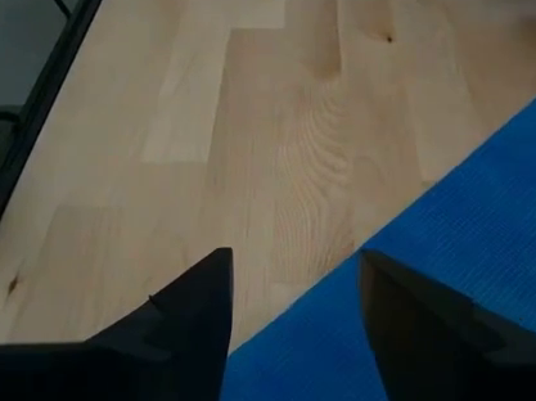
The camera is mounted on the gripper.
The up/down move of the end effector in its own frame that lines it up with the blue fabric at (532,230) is 4.2 cm down.
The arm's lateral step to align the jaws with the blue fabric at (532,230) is 13.9 cm to the right.
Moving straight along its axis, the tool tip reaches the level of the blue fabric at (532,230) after 10.8 cm.
